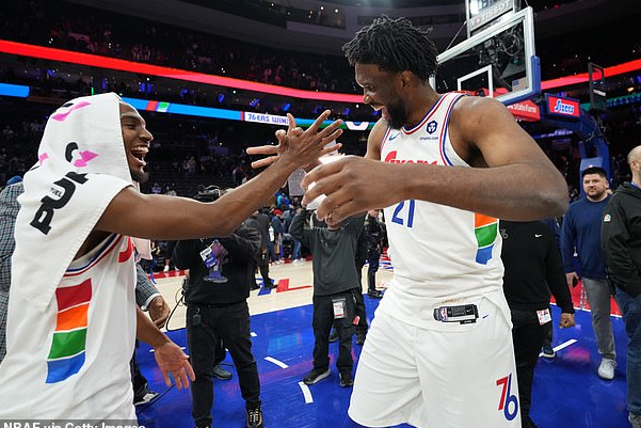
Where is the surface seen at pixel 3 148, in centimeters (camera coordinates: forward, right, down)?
(1615, -1320, -271)

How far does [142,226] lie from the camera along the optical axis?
1.23 metres

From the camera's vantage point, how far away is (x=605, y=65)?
822 inches

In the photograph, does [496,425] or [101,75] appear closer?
[496,425]

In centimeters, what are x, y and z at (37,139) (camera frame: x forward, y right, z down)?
(1761, -1286, -340)

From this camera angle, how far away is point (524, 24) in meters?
5.27

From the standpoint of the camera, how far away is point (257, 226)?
4.27 meters

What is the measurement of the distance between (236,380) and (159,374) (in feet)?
2.87

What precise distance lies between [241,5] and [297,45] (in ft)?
16.3

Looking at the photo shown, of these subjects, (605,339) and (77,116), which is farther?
(605,339)

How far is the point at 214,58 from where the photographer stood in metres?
23.2

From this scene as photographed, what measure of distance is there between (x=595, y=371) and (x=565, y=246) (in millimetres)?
1289

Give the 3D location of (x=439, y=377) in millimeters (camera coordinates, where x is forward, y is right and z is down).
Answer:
(1503, 465, 635)

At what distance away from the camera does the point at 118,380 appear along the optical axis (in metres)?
1.37

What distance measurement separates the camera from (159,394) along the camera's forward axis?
3.73 meters

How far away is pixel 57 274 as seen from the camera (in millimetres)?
1200

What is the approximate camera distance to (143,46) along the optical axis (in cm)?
2116

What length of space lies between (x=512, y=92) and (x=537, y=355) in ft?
13.7

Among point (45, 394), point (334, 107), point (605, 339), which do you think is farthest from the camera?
point (334, 107)

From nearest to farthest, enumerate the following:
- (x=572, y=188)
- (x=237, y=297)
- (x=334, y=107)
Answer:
(x=237, y=297), (x=572, y=188), (x=334, y=107)

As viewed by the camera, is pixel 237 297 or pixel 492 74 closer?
pixel 237 297

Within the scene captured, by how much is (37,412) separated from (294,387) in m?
2.88

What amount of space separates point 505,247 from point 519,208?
2312 millimetres
